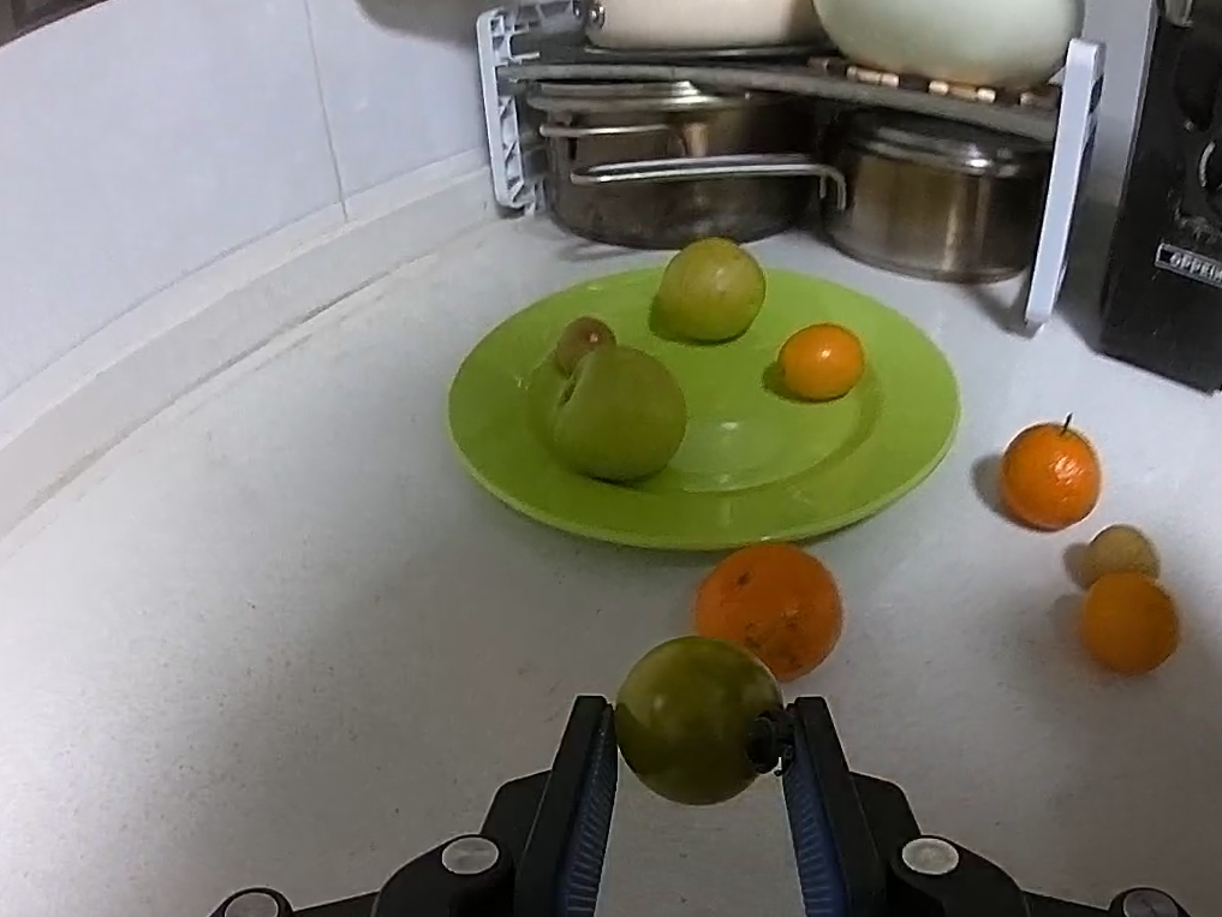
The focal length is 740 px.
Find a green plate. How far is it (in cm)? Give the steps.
Position in the image: (763, 465)
Edge pixels: (448, 401), (956, 416)
Size in the image = sqrt((956 - 448)^2 + (416 - 401)^2) = 508 px
Real size ≈ 21.3 cm
Depth = focal length * real size / size in the image = 740 * 21.3 / 508 = 31.0 cm
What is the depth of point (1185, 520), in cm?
26.7
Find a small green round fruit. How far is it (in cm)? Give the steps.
Position in the image: (690, 703)
Edge pixels: (665, 797), (719, 641)
Size in the image = sqrt((719 - 665)^2 + (797 - 641)^2) = 165 px
Real size ≈ 2.7 cm
Depth = focal length * real size / size in the image = 740 * 2.7 / 165 = 12.1 cm
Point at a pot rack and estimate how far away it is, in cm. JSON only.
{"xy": [516, 36], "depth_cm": 43.2}
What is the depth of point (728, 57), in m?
0.37
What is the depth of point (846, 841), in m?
0.08
